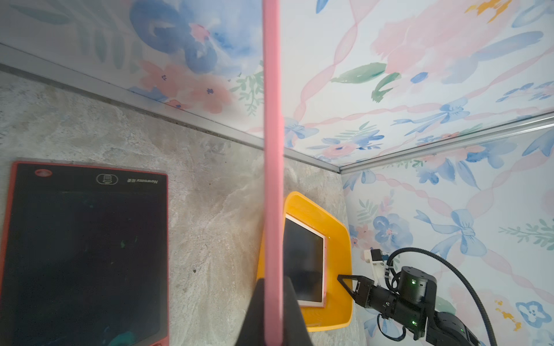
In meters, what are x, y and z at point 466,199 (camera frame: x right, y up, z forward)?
(0.665, -0.074, 0.663)

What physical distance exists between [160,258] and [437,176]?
89.6 centimetres

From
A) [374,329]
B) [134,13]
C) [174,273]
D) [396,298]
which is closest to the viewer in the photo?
[134,13]

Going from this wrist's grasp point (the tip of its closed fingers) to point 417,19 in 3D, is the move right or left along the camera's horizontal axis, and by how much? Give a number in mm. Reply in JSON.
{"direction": "right", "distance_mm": 180}

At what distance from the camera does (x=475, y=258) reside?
2.084 feet

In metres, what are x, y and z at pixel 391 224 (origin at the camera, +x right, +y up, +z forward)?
(0.485, -0.185, 0.794)

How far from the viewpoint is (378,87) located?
36.9 cm

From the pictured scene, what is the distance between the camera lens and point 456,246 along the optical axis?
0.665 meters

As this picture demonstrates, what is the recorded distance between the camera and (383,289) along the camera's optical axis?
1.587 feet

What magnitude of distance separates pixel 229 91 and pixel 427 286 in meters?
0.574

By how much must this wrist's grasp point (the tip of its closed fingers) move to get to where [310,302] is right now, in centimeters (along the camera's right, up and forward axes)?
(9.6, -25.6, 40.5)

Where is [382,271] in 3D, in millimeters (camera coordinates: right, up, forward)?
(290, -236, 512)

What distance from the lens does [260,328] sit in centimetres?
6.3

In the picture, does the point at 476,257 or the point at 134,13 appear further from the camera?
the point at 476,257

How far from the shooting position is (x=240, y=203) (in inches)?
15.55

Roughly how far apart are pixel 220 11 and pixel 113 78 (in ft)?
0.566

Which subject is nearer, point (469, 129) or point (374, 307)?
point (374, 307)

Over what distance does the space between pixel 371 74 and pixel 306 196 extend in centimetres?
36.0

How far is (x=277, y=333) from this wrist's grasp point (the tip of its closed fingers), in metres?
0.033

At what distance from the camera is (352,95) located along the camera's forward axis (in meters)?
0.384

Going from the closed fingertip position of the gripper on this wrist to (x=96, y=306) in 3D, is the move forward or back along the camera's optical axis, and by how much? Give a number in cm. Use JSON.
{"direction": "forward", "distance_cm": 11.7}

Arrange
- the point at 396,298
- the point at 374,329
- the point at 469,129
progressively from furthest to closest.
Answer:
the point at 374,329, the point at 469,129, the point at 396,298

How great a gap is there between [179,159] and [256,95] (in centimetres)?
16.6

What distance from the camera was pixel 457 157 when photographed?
27.14 inches

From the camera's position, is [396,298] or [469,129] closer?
[396,298]

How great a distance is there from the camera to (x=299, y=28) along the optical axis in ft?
0.756

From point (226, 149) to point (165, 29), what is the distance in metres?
0.213
